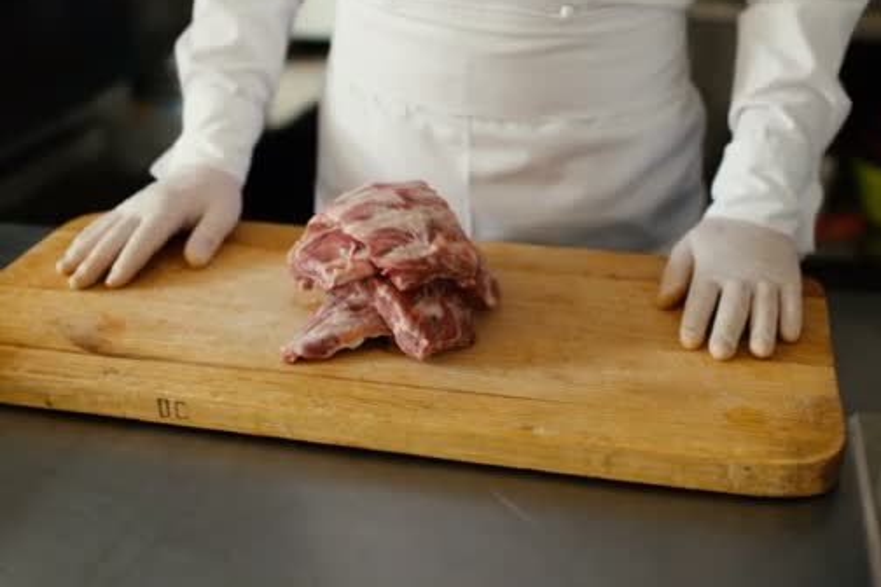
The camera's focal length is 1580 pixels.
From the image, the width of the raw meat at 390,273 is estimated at 0.6 feet.
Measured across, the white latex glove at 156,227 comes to 0.3 feet.
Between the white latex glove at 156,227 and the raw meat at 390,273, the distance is 1.0 feet.
